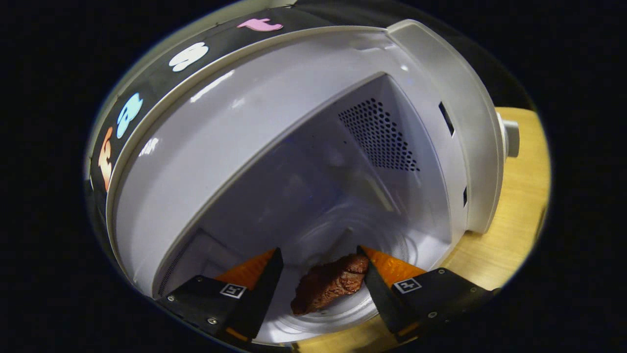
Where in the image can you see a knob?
[509,138]

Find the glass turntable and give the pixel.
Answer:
(338, 311)

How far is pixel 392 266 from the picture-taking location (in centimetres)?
8.8

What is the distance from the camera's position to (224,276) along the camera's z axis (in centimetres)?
7.6

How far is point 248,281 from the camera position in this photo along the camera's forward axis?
2.96 inches

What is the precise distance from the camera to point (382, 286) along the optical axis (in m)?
0.072

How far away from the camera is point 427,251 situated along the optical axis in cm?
12.5

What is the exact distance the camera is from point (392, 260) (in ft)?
0.319

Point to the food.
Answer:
[329,283]

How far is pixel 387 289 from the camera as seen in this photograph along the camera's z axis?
0.217 feet

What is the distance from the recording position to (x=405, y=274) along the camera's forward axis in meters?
0.073
